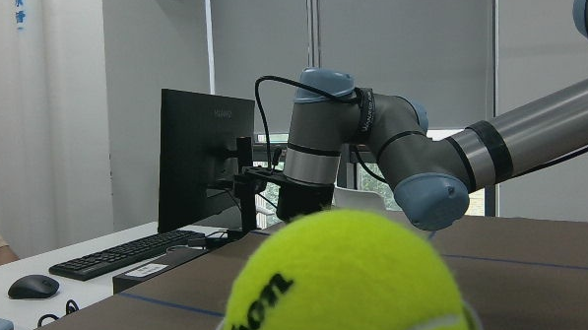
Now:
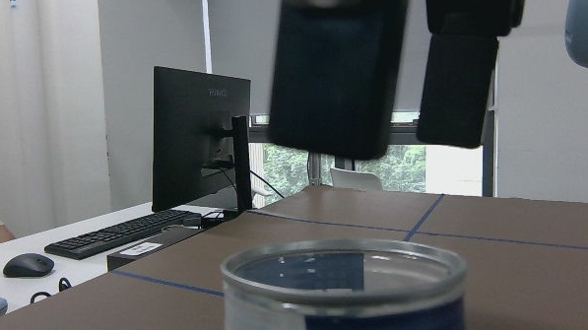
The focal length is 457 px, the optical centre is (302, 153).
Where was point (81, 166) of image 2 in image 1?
[84, 186]
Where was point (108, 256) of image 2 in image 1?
[114, 278]
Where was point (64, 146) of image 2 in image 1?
[68, 165]
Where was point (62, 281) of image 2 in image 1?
[69, 303]
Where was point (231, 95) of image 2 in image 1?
[236, 116]
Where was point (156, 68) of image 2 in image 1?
[163, 90]
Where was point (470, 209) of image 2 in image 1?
[471, 229]
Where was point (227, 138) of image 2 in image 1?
[231, 159]
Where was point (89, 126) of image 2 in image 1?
[93, 146]
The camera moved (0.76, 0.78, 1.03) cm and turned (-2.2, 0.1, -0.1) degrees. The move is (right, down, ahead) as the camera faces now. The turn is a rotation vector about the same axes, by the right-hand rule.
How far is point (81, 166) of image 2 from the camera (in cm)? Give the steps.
Same point in image 1: (84, 186)
Lens distortion: small
Corrected for the turn = (84, 186) rotated by (2.2, -0.1, 0.1) degrees = (83, 168)
Disparity in x = 83 - 81 = 2 px, too small to triangulate
Estimated depth ≈ 229.3 cm
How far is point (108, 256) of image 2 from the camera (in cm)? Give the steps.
Same point in image 1: (114, 278)
Lens distortion: small
Corrected for the turn = (114, 278) rotated by (2.2, -0.1, 0.1) degrees = (115, 259)
Disparity in x = 115 - 108 = 7 px, too small to triangulate
Estimated depth ≈ 91.6 cm
